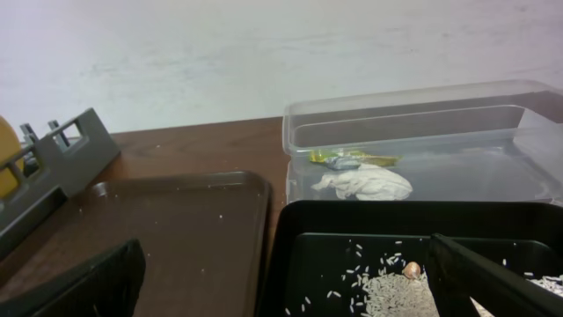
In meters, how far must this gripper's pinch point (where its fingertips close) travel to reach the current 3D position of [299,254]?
0.214

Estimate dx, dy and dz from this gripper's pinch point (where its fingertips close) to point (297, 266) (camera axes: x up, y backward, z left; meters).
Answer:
(-0.074, -0.191, -0.019)

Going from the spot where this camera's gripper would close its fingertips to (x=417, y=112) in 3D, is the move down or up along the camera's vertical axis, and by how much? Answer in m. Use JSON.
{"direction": "up", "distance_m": 0.094}

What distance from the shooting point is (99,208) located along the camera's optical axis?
16.03 inches

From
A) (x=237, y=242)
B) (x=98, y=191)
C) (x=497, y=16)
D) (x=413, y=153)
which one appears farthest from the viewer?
(x=497, y=16)

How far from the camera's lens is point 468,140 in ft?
1.237

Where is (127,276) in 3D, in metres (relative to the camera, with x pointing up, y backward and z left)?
(-0.038, -0.090, 0.048)

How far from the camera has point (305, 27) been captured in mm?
526

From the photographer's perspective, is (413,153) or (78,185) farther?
(78,185)

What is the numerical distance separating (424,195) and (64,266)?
0.427 m

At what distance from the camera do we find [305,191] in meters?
0.367

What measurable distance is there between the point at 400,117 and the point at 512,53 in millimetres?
348

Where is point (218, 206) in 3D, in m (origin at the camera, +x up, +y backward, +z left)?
(-0.065, -0.379, 0.080)

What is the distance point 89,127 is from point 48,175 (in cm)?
11.8

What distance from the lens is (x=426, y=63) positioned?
0.550 m

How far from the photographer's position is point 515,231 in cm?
27.8

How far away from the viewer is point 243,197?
1.277ft

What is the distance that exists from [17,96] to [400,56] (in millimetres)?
812

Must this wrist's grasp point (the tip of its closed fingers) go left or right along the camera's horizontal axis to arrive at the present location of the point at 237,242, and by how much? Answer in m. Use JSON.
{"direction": "left", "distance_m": 0.047}

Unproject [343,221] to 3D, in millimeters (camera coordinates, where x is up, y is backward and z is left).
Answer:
(-70, -309, -70)

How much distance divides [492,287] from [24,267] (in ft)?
1.452

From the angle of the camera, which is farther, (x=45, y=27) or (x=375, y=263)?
(x=45, y=27)

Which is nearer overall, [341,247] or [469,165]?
[341,247]

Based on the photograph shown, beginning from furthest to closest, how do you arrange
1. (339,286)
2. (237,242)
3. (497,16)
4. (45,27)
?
(45,27), (497,16), (237,242), (339,286)

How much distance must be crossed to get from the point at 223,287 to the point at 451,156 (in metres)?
0.345

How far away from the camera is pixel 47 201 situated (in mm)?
394

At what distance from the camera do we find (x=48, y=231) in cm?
37.3
